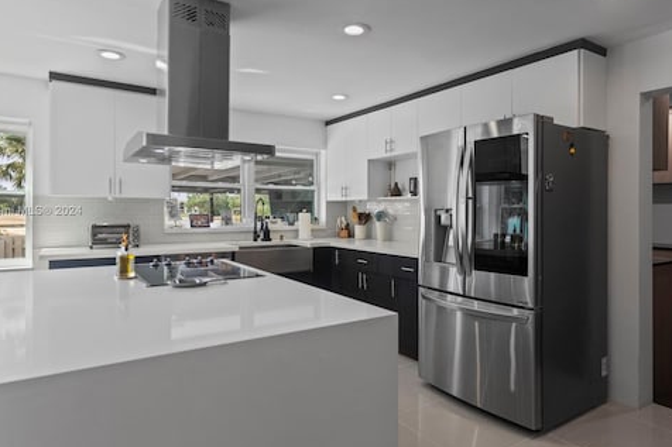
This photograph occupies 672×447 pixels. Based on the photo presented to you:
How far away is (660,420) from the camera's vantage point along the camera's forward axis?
105 inches

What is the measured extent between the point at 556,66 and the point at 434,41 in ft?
2.72

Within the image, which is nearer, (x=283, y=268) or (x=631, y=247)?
(x=631, y=247)

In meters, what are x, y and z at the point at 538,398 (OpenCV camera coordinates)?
(1.14, 0.98, 2.53)

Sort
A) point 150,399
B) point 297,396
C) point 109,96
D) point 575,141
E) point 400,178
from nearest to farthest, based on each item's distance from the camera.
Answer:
point 150,399
point 297,396
point 575,141
point 109,96
point 400,178

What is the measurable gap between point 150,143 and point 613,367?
3087 millimetres

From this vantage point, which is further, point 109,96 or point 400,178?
point 400,178

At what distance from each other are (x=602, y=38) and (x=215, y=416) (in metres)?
3.01

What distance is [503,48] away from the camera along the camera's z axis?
2965 mm

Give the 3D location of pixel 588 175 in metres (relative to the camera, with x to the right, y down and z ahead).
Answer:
(1.57, -0.30, 2.76)

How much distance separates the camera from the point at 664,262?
3088mm

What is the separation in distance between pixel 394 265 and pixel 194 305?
7.64ft

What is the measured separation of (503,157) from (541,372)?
4.13 feet

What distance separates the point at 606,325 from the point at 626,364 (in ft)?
0.86

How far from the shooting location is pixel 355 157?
4.98 meters

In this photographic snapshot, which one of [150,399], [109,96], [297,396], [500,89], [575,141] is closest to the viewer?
[150,399]

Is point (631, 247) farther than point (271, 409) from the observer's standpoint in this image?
Yes

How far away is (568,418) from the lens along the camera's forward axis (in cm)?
267

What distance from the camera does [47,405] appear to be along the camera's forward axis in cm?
111

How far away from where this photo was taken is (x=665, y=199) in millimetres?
4634

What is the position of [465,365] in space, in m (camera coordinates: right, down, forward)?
(0.83, 0.91, 2.89)

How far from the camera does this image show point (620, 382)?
2.88 metres

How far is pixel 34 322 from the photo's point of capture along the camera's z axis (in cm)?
155
